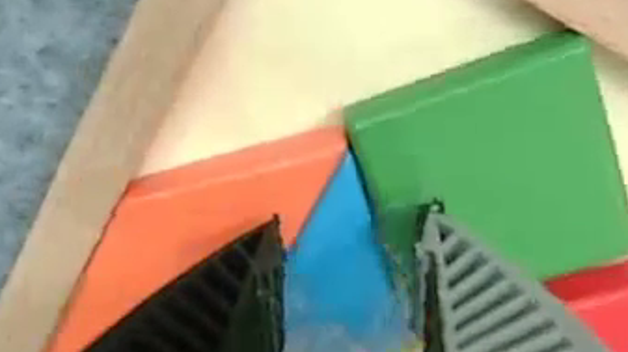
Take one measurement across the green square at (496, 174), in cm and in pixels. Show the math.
Physical span ≈ 3.4 cm
Edge pixels: (377, 215), (610, 137)
Span in pixels = √((610 − 377)² + (215 − 137)²) = 246 px
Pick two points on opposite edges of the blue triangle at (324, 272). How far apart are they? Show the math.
Physical span ≈ 1.6 cm
Edge pixels: (286, 264), (390, 287)
Span in pixels = √((390 − 286)² + (287 − 264)²) = 107 px
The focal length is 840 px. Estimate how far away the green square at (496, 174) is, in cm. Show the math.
Distance from the camera = focal length × physical span ÷ span in pixels = 840 × 3.4 ÷ 246 = 11.6 cm
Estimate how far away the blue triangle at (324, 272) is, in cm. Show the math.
Distance from the camera = focal length × physical span ÷ span in pixels = 840 × 1.6 ÷ 107 = 12.6 cm
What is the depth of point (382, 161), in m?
0.12
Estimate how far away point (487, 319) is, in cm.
9.8
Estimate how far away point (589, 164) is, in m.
0.12
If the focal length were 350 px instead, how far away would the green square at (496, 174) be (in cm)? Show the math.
Distance from the camera = focal length × physical span ÷ span in pixels = 350 × 3.4 ÷ 246 = 4.8 cm
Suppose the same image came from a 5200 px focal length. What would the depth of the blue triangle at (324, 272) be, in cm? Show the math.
Distance from the camera = focal length × physical span ÷ span in pixels = 5200 × 1.6 ÷ 107 = 77.8 cm
